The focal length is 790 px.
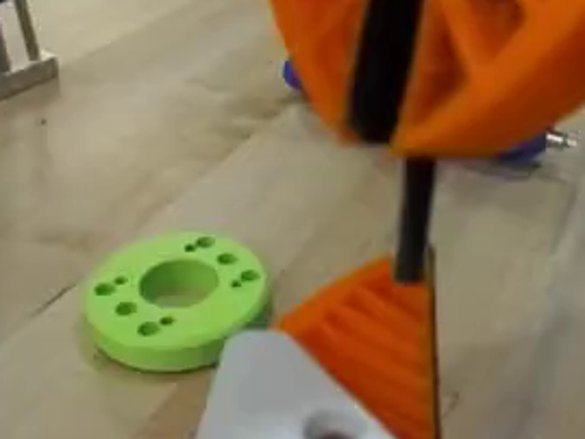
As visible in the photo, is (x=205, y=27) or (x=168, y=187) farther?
(x=205, y=27)

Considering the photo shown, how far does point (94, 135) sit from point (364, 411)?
47.4cm

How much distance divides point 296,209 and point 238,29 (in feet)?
0.956

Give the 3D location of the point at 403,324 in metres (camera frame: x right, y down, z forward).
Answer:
(0.023, 0.021, 0.159)

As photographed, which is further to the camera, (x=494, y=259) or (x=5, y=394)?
(x=494, y=259)

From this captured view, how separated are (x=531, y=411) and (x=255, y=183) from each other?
0.243 metres

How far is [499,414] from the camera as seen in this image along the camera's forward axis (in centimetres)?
35.8

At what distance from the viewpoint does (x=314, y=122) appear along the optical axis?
1.933 feet

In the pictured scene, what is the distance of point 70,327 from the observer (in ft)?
1.374

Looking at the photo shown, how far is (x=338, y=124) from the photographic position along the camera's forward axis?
10.7 centimetres

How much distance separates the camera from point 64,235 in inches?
19.02

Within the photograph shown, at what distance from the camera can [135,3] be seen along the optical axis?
78.6cm

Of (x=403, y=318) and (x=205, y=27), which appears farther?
(x=205, y=27)

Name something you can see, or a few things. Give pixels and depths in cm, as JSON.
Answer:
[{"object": "thin dark screw", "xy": [414, 227], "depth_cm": 11.3}]

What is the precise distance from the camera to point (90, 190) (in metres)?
0.521

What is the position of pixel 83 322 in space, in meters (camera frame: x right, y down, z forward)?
(-0.102, 0.052, 0.421)

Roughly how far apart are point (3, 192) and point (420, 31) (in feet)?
1.528

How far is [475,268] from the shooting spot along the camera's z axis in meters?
0.445
